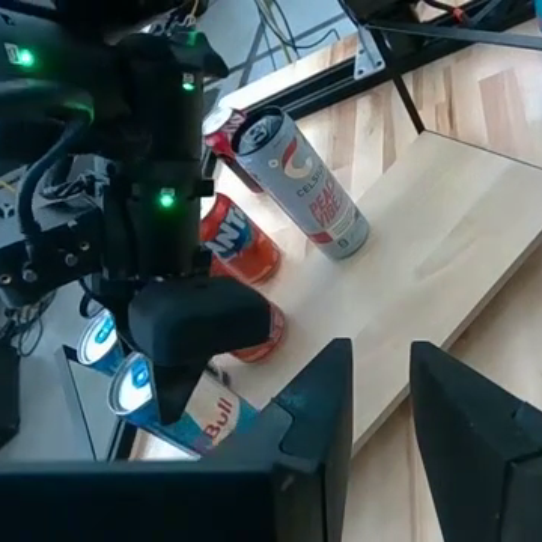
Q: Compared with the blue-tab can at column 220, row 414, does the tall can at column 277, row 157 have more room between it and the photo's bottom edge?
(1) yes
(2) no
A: (1) yes
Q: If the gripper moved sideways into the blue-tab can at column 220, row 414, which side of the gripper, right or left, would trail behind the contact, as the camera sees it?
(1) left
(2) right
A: (2) right
